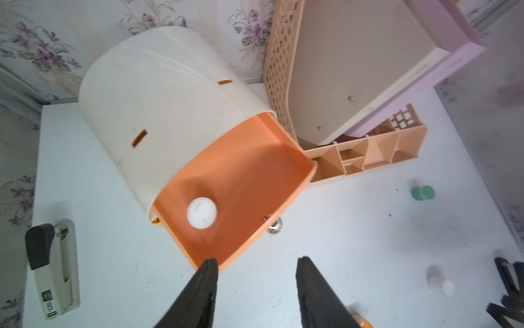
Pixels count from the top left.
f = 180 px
find the forward offset of the open drawer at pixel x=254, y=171 from the fingertips along the tool axis
Options: 16.7 centimeters | 7.6 centimeters | 11.2 centimeters
16.7 centimeters
If the end effector travels 20 centimeters straight along where it's pointed, does it stop short of the paint can?
Options: Yes | No
No
If you want to line up with the paint can, is it a left or a right move?
Options: right | left
left
Need the left-right offset of the open drawer wrt the fingertips.
Left: 0.6 centimeters
